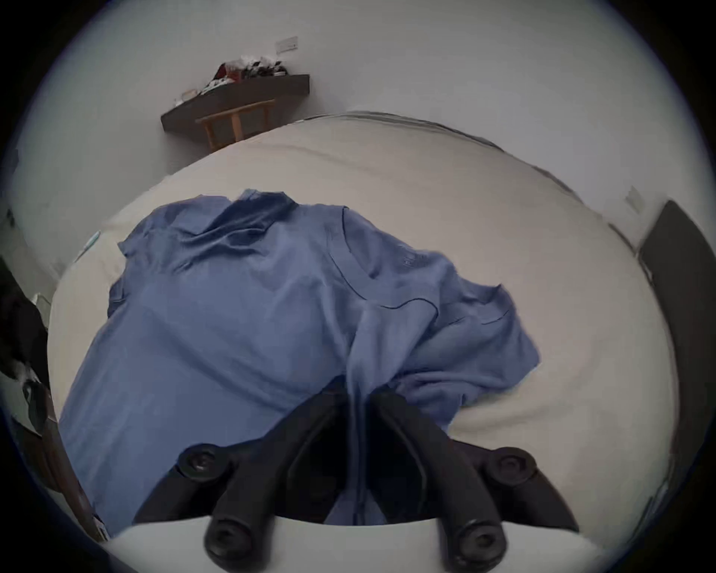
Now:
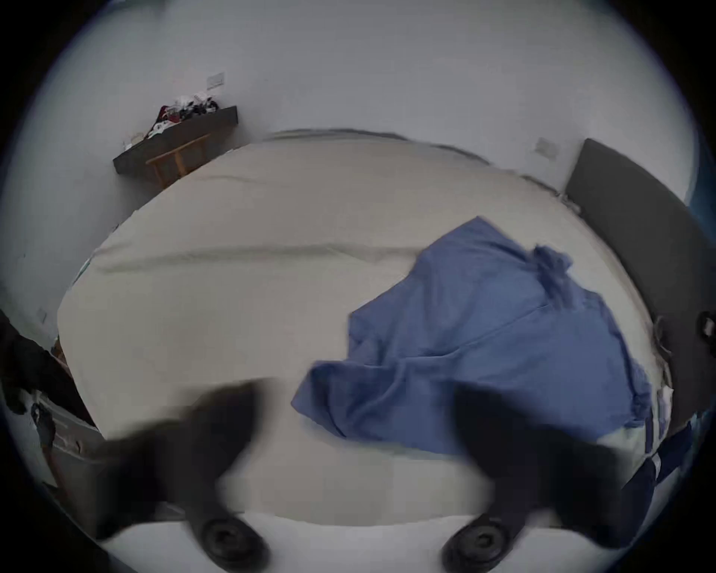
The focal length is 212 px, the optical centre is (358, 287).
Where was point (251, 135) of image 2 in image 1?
[325, 109]
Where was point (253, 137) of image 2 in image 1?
[327, 110]
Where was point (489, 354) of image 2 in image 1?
out of view
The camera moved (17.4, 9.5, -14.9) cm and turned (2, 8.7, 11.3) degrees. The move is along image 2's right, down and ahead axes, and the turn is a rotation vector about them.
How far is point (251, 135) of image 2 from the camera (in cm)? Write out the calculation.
Match in image 1: (325, 109)
Lens distortion: too large to triangulate
Depth by eye: about 110.0 cm
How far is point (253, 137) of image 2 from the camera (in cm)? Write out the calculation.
Match in image 1: (327, 110)
Lens distortion: too large to triangulate
Depth by eye: about 110.9 cm
